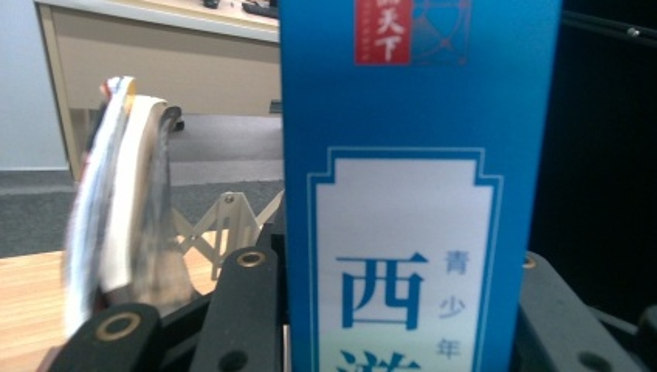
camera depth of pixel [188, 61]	52 inches.
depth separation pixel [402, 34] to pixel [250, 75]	56 inches.
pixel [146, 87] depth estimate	52 inches.
